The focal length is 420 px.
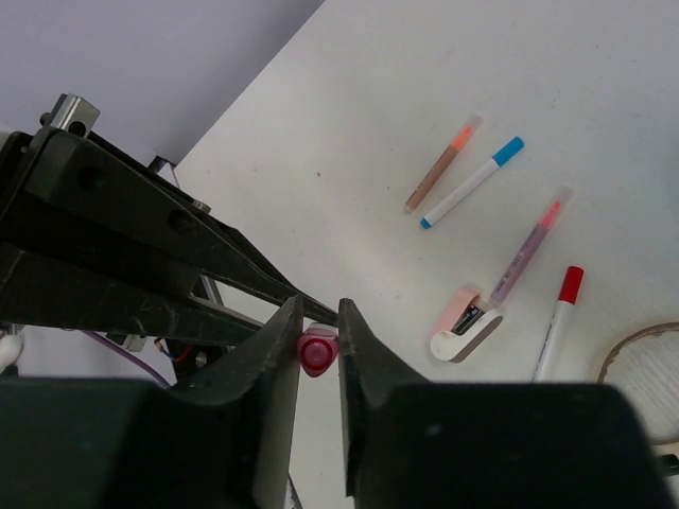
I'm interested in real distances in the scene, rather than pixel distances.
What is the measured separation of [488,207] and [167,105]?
1.824 feet

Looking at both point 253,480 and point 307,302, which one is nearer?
point 253,480

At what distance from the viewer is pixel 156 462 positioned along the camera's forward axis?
0.140 feet

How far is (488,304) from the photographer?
0.372m

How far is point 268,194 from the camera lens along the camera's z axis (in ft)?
1.878

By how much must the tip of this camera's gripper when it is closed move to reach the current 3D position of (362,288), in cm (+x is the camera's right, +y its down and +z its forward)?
(3.0, 1.4, 30.1)

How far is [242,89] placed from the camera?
722mm

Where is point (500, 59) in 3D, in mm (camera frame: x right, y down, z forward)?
(170, -213, 436)

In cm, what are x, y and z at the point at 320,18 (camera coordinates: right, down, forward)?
(-2.9, -36.4, 61.9)

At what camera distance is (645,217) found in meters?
0.327

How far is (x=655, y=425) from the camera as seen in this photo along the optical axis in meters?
0.032

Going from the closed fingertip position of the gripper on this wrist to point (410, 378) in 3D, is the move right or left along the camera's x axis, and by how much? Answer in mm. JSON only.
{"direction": "right", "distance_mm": 20}

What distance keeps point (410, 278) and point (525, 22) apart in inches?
11.63

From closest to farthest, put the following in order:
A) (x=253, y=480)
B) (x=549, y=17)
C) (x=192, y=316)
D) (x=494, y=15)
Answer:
(x=253, y=480)
(x=192, y=316)
(x=549, y=17)
(x=494, y=15)

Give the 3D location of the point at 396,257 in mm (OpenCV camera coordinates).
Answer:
(59, -4, 439)

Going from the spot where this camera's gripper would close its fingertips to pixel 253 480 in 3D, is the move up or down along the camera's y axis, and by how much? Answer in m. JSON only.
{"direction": "down", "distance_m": 0.025}

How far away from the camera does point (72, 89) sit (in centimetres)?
60.3

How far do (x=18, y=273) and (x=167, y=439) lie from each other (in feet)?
0.355

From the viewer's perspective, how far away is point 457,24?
479 millimetres

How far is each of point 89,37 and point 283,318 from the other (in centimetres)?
64.3

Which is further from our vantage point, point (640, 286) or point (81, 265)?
point (640, 286)

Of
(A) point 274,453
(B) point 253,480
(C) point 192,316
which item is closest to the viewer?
(B) point 253,480

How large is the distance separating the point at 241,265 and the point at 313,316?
38 mm

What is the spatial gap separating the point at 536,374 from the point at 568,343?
3.6cm

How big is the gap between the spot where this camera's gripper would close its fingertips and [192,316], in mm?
51

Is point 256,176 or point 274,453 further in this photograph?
point 256,176

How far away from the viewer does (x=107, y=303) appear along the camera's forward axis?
0.143m
